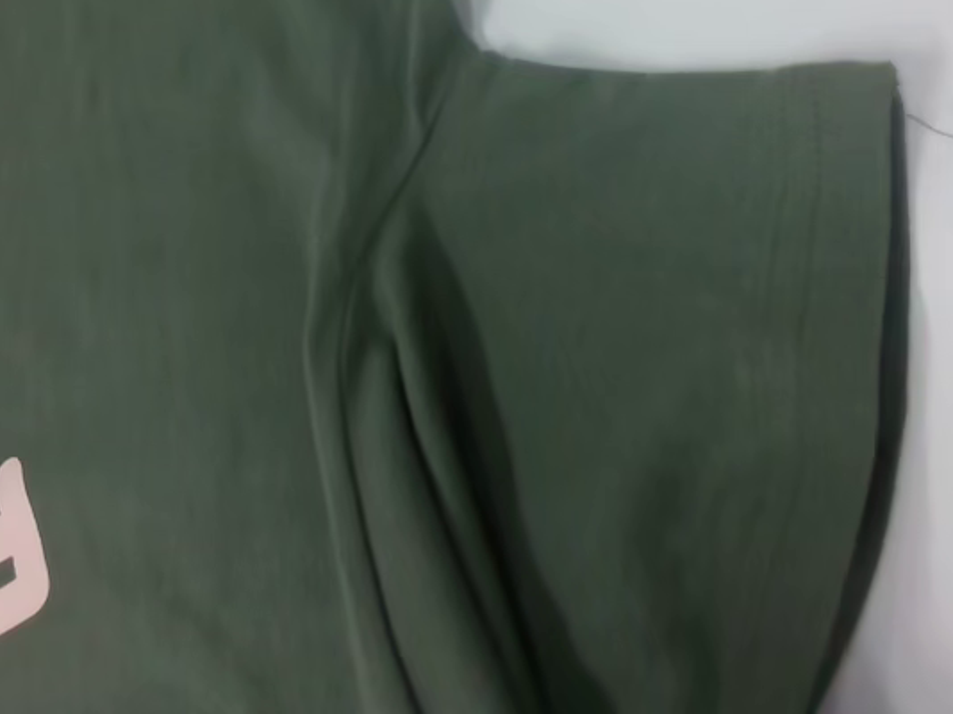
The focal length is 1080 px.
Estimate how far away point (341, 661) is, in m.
0.24
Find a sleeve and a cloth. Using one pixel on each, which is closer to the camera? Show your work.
Sleeve: pixel (636, 275), depth ≈ 22.0 cm
Cloth: pixel (300, 352), depth ≈ 26.2 cm
Depths: 22.0 < 26.2
Answer: sleeve
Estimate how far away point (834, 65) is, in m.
0.20
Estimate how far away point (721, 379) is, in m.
0.21
